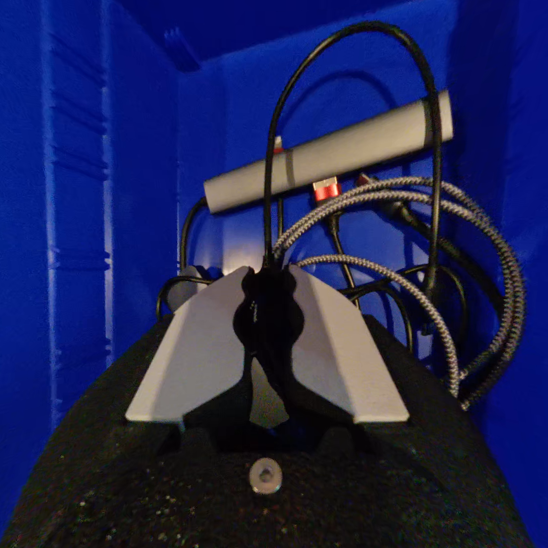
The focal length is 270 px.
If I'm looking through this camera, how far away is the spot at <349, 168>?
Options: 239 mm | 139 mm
139 mm
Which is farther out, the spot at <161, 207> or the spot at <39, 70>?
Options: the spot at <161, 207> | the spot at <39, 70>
the spot at <161, 207>
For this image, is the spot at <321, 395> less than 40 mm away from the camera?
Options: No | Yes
No
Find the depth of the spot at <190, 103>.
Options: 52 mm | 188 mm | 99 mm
188 mm
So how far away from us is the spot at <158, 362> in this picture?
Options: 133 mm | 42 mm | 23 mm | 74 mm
74 mm
